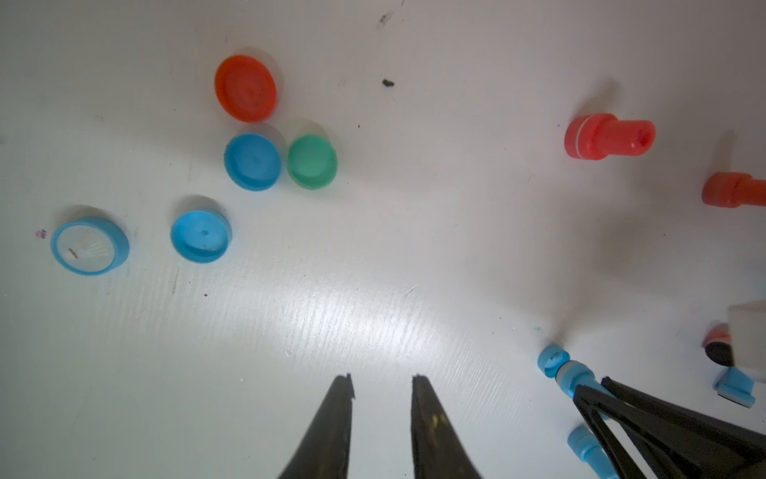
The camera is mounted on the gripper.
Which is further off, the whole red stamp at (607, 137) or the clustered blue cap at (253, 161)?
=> whole red stamp
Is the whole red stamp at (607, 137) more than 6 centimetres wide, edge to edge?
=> no
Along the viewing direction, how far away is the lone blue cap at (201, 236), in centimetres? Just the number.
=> 14.2
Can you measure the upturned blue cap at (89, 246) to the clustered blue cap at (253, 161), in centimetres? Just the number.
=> 8.5
